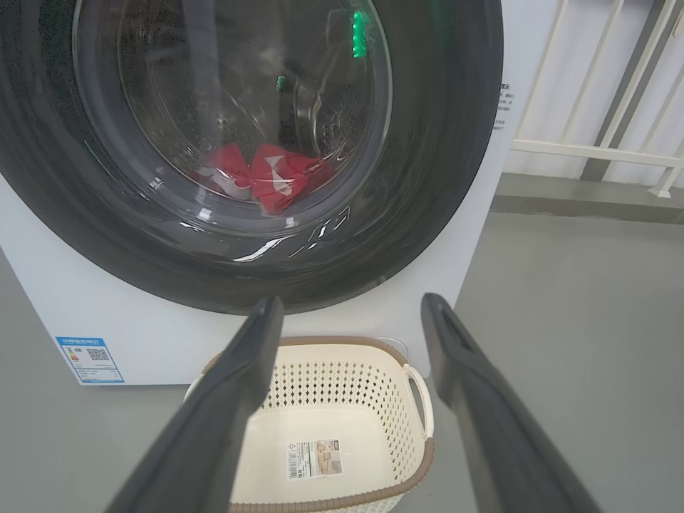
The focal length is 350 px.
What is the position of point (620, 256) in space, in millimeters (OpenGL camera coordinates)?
(785, -2, -942)

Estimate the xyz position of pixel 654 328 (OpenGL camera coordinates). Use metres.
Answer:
(0.683, -0.157, -0.723)

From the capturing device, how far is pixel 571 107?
111.0cm

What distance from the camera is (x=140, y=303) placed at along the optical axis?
0.440 metres

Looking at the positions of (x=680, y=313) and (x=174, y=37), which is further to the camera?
(x=680, y=313)

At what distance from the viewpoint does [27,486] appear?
0.436 meters

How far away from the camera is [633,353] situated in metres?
0.665

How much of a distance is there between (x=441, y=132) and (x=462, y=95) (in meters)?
0.035

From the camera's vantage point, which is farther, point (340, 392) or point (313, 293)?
point (340, 392)

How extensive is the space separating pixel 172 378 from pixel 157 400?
4.6 centimetres

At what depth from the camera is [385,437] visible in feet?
1.686

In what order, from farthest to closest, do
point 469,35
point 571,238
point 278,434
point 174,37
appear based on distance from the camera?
point 571,238
point 278,434
point 174,37
point 469,35

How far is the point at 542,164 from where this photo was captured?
1.269 meters

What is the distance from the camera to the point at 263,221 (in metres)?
0.414

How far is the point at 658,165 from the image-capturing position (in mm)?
1169

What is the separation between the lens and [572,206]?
1125 millimetres

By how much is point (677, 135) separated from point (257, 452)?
158.5 centimetres

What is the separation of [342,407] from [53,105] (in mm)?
518

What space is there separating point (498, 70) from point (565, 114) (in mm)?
1101

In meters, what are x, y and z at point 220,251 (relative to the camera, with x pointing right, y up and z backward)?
(-0.130, 0.005, -0.377)

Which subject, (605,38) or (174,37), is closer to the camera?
(174,37)

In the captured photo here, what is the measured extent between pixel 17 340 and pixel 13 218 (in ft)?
1.290

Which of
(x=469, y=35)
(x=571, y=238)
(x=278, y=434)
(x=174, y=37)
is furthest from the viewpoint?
(x=571, y=238)
